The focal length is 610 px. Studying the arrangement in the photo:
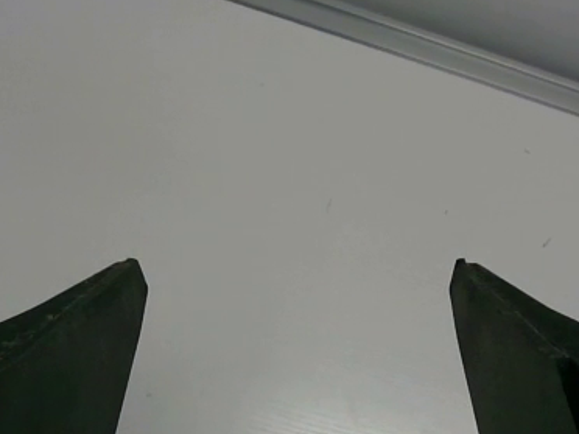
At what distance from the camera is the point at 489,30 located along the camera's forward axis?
2.027 ft

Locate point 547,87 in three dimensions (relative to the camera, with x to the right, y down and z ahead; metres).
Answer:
(0.273, -0.137, 0.626)

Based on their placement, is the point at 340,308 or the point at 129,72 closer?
the point at 340,308

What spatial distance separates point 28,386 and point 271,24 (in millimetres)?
535

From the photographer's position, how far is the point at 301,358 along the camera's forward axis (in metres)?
0.48

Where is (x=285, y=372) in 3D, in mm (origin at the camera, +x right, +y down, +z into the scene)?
(-2, 119, 472)

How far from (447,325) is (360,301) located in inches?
3.06

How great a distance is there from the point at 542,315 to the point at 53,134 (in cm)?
47.5

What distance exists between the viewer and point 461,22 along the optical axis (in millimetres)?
617

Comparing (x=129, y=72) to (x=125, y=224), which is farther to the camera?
(x=129, y=72)

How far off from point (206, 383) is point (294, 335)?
3.01 inches

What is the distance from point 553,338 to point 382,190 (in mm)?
455

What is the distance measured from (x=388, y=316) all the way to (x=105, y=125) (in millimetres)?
285

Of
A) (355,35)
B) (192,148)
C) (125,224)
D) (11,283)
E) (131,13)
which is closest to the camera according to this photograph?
(11,283)

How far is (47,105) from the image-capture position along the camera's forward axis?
515mm

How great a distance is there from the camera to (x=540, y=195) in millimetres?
571

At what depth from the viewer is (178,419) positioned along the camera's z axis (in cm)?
44.8

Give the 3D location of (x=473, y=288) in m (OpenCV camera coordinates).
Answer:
(0.039, 0.015, 0.128)

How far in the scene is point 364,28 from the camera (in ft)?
2.00

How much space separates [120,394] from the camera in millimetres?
137

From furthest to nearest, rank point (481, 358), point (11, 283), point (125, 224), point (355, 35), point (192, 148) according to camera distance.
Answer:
point (355, 35) > point (192, 148) > point (125, 224) > point (11, 283) > point (481, 358)

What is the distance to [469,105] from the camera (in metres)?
0.59

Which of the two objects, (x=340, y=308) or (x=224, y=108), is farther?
(x=224, y=108)
